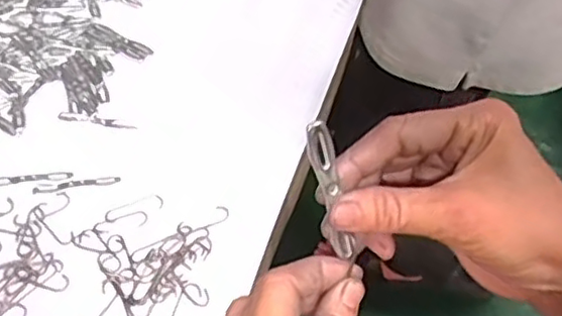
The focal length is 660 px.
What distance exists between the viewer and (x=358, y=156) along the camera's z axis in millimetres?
278

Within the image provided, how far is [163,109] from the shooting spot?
1.914 ft

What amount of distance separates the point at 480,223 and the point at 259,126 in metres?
0.337

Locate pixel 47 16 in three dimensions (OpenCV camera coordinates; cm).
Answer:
(-23.1, -14.0, 63.9)

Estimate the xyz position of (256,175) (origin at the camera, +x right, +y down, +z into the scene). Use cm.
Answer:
(-2.0, 1.4, 54.4)

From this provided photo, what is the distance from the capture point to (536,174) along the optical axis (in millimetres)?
278

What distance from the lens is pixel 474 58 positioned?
74.4 cm

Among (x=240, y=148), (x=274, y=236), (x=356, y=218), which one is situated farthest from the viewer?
(x=240, y=148)

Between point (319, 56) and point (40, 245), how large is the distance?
1.038 feet

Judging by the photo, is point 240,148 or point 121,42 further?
point 121,42

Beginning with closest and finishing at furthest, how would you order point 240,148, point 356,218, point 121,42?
point 356,218 → point 240,148 → point 121,42

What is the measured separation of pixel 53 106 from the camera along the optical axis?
0.568 m

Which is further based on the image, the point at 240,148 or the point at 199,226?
the point at 240,148

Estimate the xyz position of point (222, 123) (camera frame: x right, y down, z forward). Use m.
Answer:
(-0.052, -0.031, 0.585)

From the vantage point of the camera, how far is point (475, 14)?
0.689 metres

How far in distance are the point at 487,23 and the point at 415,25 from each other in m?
0.074

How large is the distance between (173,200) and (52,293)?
116 millimetres

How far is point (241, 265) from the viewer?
48.8 centimetres

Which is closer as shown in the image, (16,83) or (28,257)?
(28,257)

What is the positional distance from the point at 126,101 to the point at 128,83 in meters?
0.022

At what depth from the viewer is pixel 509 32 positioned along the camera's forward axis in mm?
711

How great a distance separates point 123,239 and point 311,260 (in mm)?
255

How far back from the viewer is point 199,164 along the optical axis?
0.547 meters
